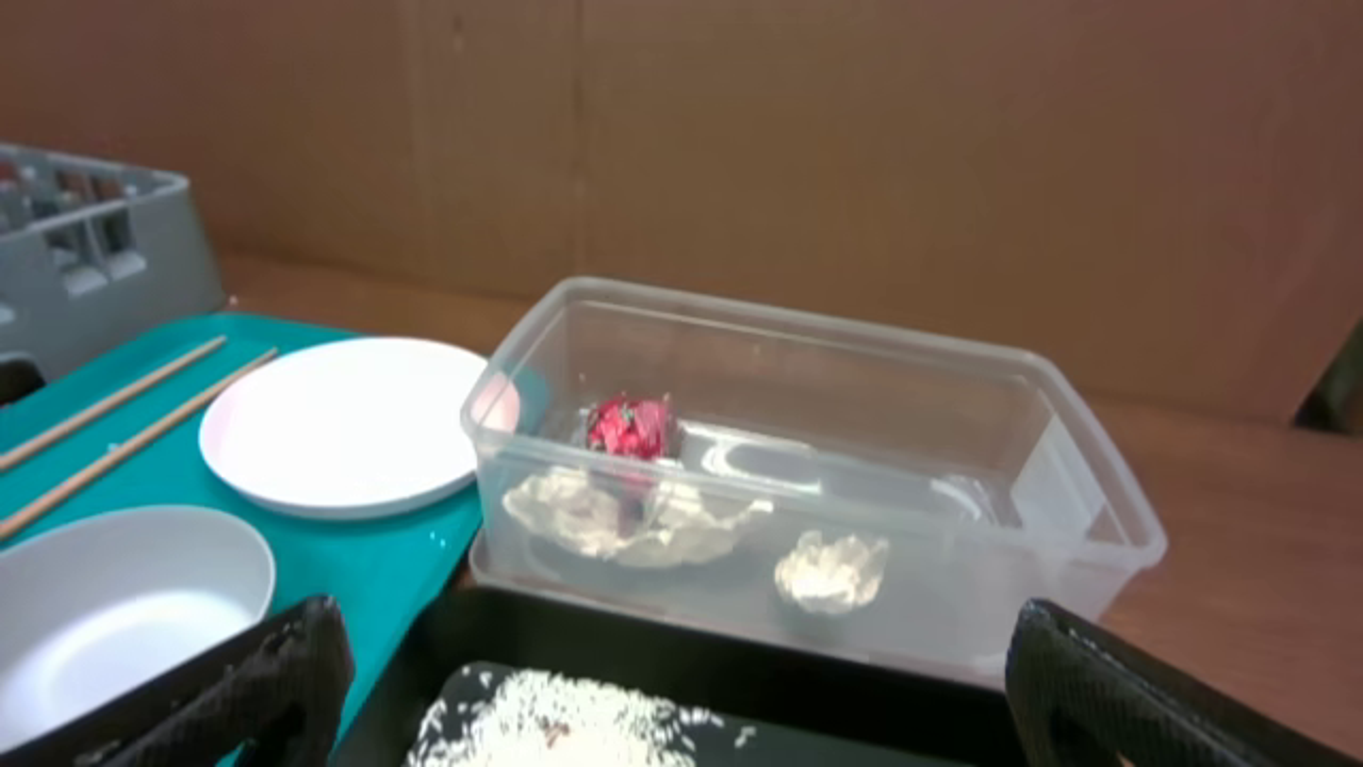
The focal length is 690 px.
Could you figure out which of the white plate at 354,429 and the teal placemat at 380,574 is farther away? white plate
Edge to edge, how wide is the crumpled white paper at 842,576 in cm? 4.8
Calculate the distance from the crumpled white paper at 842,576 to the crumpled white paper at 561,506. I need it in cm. 13.2
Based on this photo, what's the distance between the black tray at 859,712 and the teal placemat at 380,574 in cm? 24.5
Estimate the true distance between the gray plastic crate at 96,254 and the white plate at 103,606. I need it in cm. 29.9
